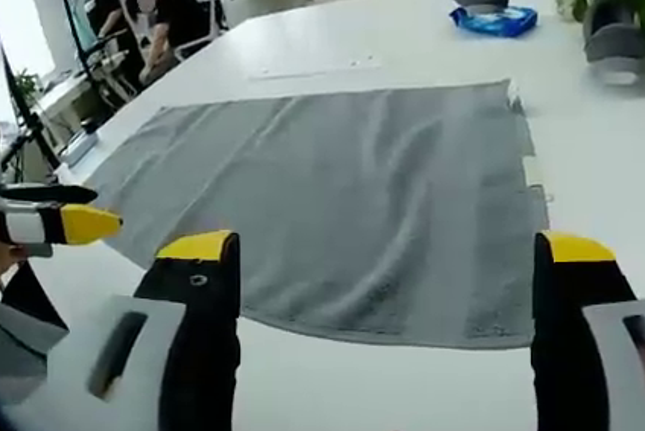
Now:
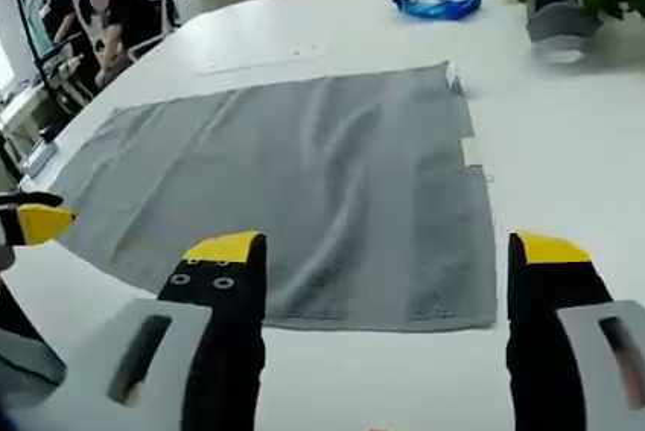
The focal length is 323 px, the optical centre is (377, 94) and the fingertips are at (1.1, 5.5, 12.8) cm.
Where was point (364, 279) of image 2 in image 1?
[423, 295]
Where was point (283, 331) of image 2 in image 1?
[338, 343]
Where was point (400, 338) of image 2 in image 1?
[458, 354]
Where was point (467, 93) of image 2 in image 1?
[527, 112]
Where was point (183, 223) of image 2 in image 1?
[234, 227]
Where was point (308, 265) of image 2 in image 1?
[368, 278]
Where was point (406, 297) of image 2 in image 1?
[466, 314]
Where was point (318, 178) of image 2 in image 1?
[380, 192]
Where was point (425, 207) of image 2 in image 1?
[487, 226]
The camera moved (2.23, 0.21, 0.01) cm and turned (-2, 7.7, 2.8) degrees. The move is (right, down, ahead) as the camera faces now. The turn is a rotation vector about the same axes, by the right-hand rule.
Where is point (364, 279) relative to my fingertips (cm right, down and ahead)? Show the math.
Match in image 1: (423, 295)
Lens distortion: too large to triangulate
Depth by eye ≈ 20.1 cm
Right of the camera ≈ -0.9 cm
Down from the camera ≈ 13.1 cm
From the fingertips = (right, down, depth) - fingertips = (-0.9, 13.1, 20.1) - (1.1, 5.5, 12.8) = (-2.0, 7.6, 7.3) cm
Between the fingers? no
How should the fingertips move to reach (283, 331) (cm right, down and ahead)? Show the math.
Match in image 1: (338, 343)
Lens distortion: too large to triangulate
Depth by eye ≈ 17.0 cm
Right of the camera ≈ -6.4 cm
Down from the camera ≈ 16.3 cm
From the fingertips = (right, down, depth) - fingertips = (-6.4, 16.3, 17.0) - (1.1, 5.5, 12.8) = (-7.5, 10.8, 4.2) cm
Between the fingers? no
